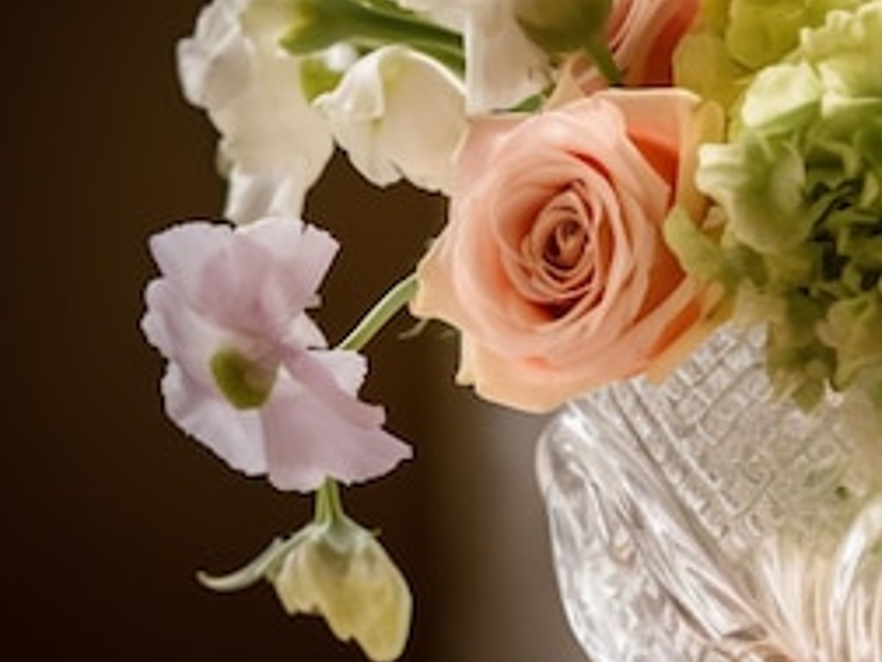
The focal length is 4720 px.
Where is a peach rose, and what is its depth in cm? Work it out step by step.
Location: (572, 246)
Endpoints: (498, 401), (645, 89)
Span in the image = sqrt((645 - 498)**2 + (401 - 89)**2) = 345 px
Real span ~ 6.2 cm
Distance from the camera = focal length * real span / span in the image = 4720 * 6.2 / 345 = 84.8 cm
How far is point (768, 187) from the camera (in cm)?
82.4
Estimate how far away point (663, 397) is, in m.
0.90
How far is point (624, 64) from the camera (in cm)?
89.4
